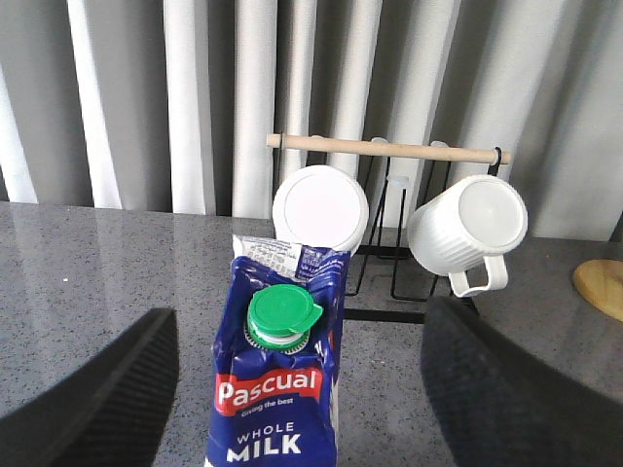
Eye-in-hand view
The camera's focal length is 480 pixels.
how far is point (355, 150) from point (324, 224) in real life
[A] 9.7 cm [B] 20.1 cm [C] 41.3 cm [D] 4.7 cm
A
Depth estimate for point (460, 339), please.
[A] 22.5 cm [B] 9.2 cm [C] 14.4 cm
B
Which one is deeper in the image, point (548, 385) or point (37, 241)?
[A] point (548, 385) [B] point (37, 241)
B
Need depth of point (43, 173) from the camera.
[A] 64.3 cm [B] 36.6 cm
A
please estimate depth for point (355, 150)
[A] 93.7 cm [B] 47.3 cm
B
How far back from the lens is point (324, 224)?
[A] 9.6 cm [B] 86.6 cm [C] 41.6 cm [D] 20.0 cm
C
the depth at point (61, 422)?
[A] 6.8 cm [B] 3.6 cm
A
